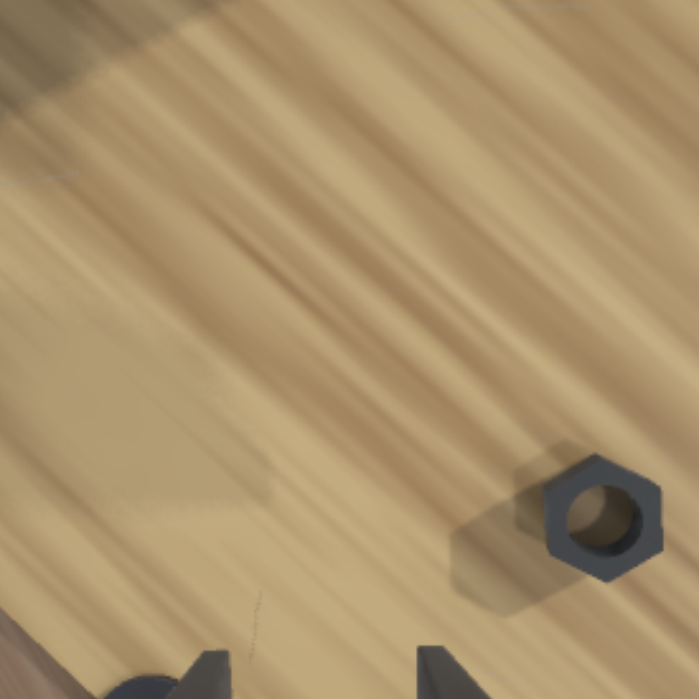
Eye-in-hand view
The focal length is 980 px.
**Depth estimate for the nut at (613, 552), please. Answer in cm.**
14.5 cm

**Depth estimate for the spot at (563, 346), please. Answer in cm.**
15.2 cm

**Depth estimate for the spot at (245, 151), please. Answer in cm.**
15.8 cm

**Depth estimate for the spot at (293, 557), please. Answer in cm.**
15.7 cm

**Depth estimate for the spot at (682, 550), please. Answer in cm.**
15.0 cm

**Depth estimate for the spot at (80, 606), please. Answer in cm.**
16.1 cm

